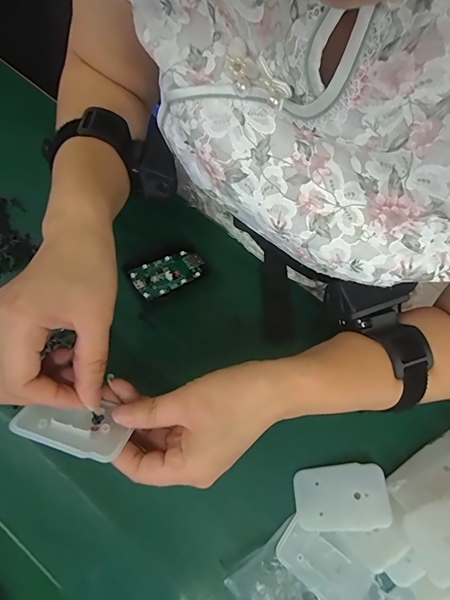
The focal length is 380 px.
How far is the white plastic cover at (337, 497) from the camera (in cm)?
28.7
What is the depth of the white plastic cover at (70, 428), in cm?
23.8
